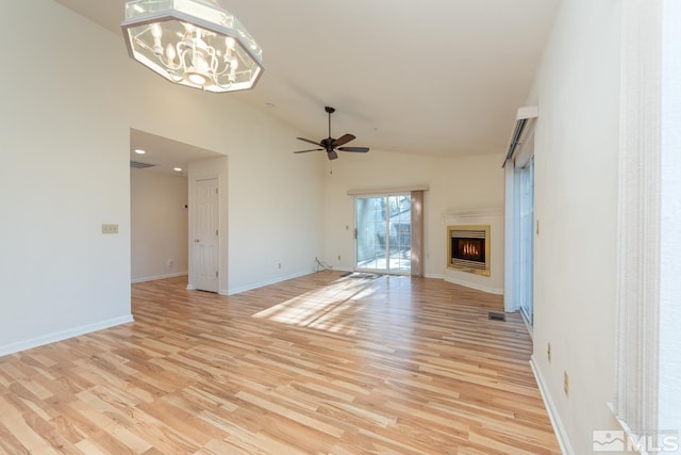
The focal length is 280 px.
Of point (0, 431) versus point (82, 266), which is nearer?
point (0, 431)

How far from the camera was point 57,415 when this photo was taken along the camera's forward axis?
5.90ft

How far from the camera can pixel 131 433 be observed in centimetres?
164

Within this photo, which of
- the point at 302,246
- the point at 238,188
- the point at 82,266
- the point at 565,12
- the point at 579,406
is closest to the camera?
the point at 579,406

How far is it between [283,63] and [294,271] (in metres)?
4.40

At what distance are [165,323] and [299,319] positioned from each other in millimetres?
1641

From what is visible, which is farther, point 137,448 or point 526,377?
point 526,377

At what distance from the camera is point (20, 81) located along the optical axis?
108 inches

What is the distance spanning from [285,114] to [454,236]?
14.1 feet

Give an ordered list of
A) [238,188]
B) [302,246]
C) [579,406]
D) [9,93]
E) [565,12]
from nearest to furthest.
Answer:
[579,406] < [565,12] < [9,93] < [238,188] < [302,246]

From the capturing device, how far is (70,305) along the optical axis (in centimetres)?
313

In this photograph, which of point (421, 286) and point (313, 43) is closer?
point (313, 43)

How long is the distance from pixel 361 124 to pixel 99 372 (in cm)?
462

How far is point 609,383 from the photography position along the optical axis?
3.39 ft

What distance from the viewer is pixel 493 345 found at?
9.27 ft

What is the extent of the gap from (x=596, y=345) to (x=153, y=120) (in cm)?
483

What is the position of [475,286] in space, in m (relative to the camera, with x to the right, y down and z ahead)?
(2.59, 1.13, 5.45)

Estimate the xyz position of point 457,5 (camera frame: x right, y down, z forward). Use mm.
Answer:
(785, -1492, 1910)

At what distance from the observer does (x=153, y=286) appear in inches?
222

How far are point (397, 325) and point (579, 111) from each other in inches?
107

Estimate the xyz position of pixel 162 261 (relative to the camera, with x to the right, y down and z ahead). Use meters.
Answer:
(-4.08, 0.78, 6.49)

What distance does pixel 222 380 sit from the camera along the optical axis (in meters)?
2.20

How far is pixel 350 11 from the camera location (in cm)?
222
